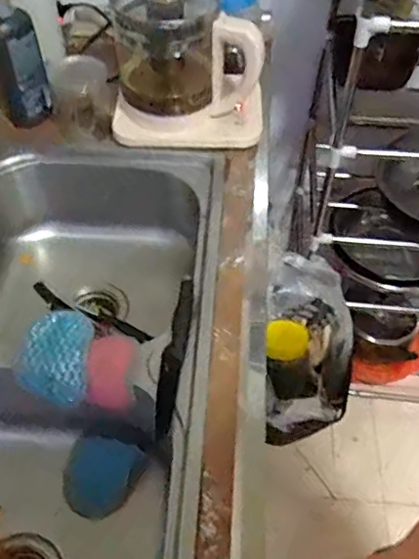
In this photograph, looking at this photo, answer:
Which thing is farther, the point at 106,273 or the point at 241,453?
the point at 241,453

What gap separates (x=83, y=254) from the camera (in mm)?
931

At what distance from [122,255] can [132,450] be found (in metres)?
0.345

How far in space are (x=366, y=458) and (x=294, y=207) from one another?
2.065 ft

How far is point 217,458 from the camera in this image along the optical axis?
569 mm

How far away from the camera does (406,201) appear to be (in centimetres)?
108.7

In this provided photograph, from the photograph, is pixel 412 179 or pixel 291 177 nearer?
pixel 412 179

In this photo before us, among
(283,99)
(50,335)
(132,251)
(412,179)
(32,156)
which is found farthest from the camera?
(283,99)

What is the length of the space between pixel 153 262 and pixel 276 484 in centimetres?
66.6

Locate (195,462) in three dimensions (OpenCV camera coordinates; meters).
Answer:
(-0.014, 0.184, 0.563)

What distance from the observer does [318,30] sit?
114.2 centimetres

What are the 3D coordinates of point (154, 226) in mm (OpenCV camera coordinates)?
(-91, -88, 921)

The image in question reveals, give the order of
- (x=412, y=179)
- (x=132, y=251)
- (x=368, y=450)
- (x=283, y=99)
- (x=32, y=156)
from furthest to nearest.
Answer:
1. (x=368, y=450)
2. (x=283, y=99)
3. (x=412, y=179)
4. (x=132, y=251)
5. (x=32, y=156)

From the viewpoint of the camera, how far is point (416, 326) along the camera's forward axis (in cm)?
139.9

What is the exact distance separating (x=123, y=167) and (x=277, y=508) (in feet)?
2.865

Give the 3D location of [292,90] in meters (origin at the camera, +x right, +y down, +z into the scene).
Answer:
(0.183, -0.419, 1.221)

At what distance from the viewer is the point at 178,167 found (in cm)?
84.4

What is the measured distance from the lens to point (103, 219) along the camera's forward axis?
2.988 ft

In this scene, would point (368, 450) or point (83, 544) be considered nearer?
point (83, 544)

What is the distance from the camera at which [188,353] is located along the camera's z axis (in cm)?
63.2

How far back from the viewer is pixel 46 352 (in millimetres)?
632

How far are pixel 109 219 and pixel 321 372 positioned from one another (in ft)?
1.360

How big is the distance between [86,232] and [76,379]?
35.5 centimetres
